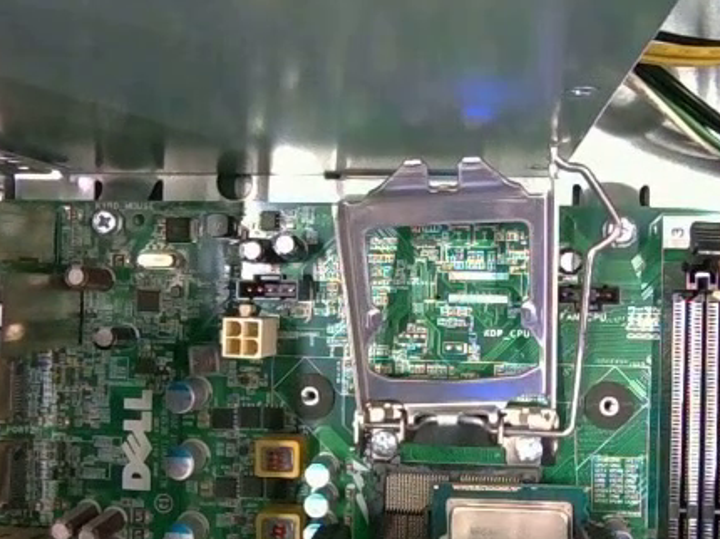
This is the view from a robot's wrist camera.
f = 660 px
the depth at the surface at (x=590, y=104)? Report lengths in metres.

about 0.104 m

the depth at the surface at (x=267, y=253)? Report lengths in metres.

about 0.168 m

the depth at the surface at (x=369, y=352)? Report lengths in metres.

about 0.167 m

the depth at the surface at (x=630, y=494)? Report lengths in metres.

about 0.156 m

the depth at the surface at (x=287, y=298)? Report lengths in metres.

about 0.172 m

